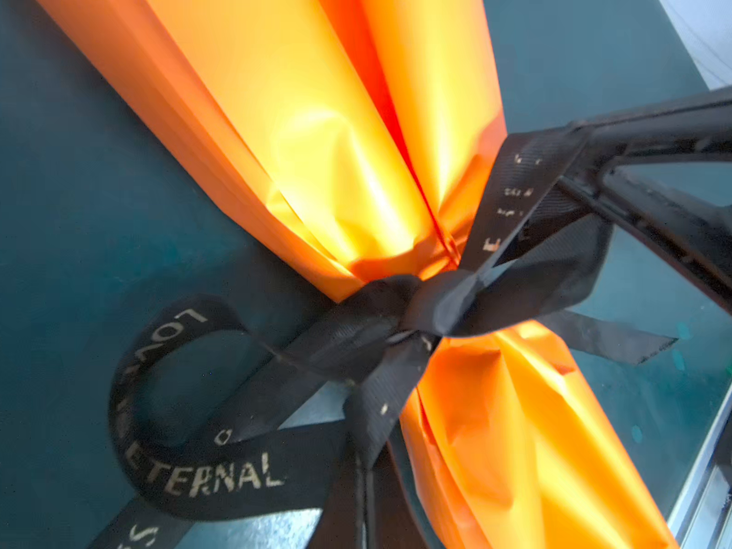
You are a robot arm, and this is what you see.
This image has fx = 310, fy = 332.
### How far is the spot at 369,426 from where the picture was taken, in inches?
Looks like 3.2in.

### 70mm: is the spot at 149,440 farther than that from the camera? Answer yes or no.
yes

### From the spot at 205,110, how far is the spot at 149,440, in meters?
0.119m or so.

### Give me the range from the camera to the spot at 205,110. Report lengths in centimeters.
Roughly 9.0cm.

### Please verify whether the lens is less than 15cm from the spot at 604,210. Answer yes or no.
yes

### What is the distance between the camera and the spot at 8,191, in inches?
4.7in or so.

